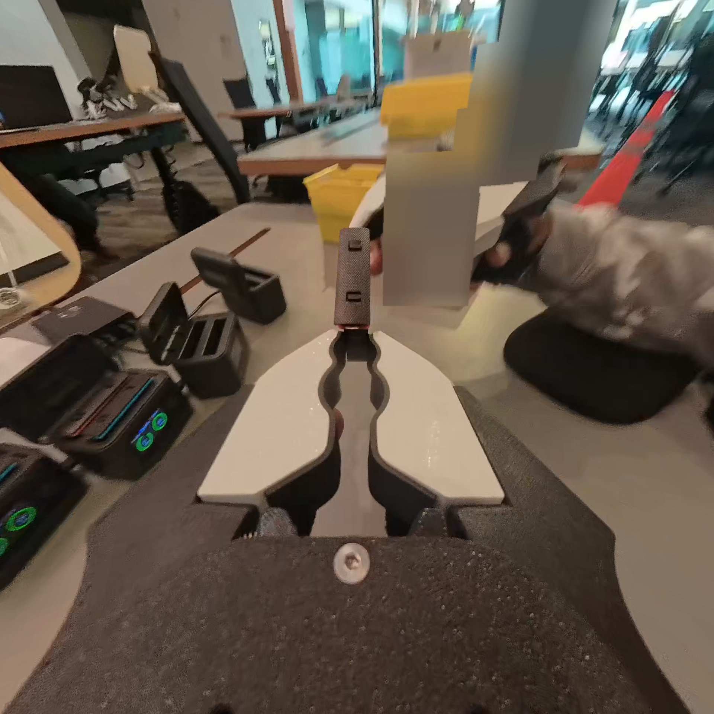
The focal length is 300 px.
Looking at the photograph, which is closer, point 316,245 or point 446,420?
point 446,420

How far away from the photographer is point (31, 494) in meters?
0.193

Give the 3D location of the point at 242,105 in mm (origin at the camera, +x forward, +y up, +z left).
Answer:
(3211, 2697, 1226)

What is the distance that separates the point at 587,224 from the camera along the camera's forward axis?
0.229 metres

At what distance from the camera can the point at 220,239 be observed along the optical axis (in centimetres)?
59.6

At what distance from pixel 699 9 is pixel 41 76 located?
5630 millimetres

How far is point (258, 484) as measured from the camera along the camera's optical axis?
6.5 cm

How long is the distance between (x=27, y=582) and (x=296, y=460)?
0.252 metres

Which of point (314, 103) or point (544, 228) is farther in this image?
point (314, 103)

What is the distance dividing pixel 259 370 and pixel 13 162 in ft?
5.419

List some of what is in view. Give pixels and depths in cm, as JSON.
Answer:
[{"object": "yellow bin", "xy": [340, 197], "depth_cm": 46.5}, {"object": "black textured battery", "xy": [351, 278], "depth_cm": 12.5}, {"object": "grey table", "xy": [595, 465], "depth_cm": 21.5}]

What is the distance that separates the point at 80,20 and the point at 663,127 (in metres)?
7.303

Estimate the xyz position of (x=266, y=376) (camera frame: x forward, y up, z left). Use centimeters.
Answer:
(9.7, -0.6, 2.9)

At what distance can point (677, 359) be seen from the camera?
25.9 centimetres

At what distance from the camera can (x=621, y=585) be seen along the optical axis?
0.165 m

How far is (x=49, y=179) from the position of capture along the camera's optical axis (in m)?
1.647

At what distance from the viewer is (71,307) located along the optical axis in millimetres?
380

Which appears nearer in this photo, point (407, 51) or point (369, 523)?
point (369, 523)
